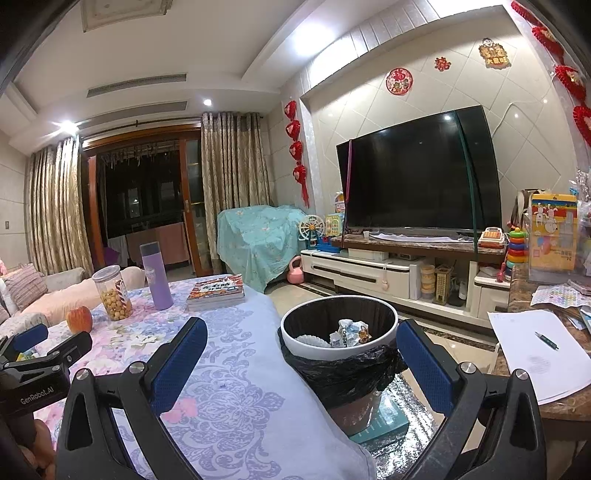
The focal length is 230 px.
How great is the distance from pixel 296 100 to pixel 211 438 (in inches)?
106.80

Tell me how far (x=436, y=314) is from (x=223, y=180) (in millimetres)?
2673

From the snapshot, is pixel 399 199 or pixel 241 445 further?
pixel 399 199

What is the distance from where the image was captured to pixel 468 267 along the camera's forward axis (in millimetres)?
1037

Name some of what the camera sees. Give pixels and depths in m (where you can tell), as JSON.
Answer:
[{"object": "pen", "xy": [546, 341]}, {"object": "TV stand", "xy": [388, 270], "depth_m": 1.323}, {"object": "white-rimmed trash bin", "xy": [296, 342], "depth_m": 0.308}]

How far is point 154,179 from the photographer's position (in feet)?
9.784

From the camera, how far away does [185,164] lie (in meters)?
2.543

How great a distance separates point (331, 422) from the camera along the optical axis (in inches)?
8.20

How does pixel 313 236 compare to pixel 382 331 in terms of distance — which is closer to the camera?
pixel 382 331

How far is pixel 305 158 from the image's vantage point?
7.289ft

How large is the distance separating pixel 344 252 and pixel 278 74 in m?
2.102

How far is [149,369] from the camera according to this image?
0.062m

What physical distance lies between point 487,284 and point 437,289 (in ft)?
1.147

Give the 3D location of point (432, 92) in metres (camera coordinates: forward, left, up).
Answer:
(1.048, -0.891, 1.088)

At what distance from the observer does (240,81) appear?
79.74 inches

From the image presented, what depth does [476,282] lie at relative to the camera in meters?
0.848

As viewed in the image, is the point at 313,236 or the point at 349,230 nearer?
the point at 349,230

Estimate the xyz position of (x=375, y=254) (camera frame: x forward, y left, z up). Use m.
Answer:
(1.460, -0.501, -0.007)
